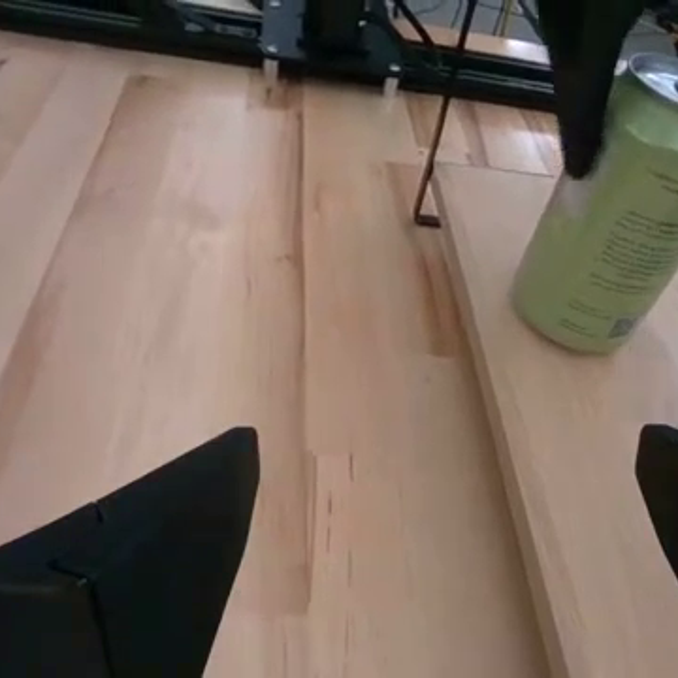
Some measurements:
[request] The green can at (628, 208) sideways from the fingers: how far?
[reply] 7.9 centimeters to the right
[request] How much distance separates the camera from the green can at (628, 208)?
[reply] 23.9 centimeters
[request] Give the up/down error between the gripper's forward axis and the green can at (628, 208), measured in the wrist camera view.
[reply] 2.1 centimeters up
